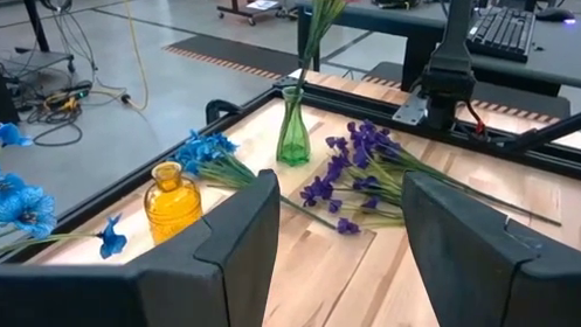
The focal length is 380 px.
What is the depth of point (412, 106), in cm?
79.5
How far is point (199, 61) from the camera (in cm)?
341.0
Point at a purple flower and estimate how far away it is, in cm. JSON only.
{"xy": [347, 228], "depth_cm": 52.2}
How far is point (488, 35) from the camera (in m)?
1.00
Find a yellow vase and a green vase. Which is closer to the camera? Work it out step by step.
Yellow vase: at (173, 196), depth ≈ 43.6 cm
Green vase: at (294, 146), depth ≈ 65.6 cm
Depths: 43.6 < 65.6
Closer to the camera: yellow vase
